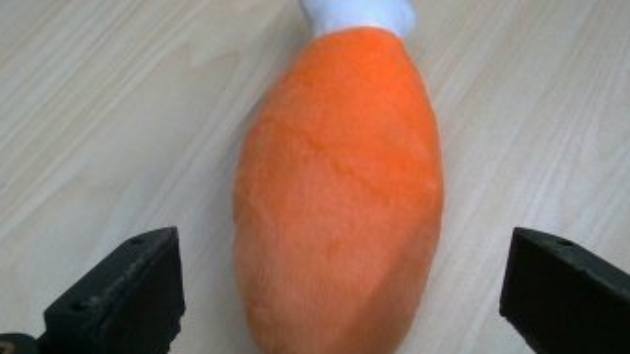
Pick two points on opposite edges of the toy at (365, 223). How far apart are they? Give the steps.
Physical size ~ 6.9 cm
Opposite edges: (235, 223), (440, 223)
Apparent size = 440 - 235 = 205 px
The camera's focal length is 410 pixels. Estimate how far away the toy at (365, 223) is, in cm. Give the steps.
Distance = focal length * physical size / apparent size = 410 * 6.9 / 205 = 13.8 cm
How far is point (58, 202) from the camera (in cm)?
17.3
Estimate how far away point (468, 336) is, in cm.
16.8
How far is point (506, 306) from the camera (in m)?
0.099
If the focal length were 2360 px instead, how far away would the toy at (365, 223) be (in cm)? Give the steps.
Distance = focal length * physical size / apparent size = 2360 * 6.9 / 205 = 79.4 cm
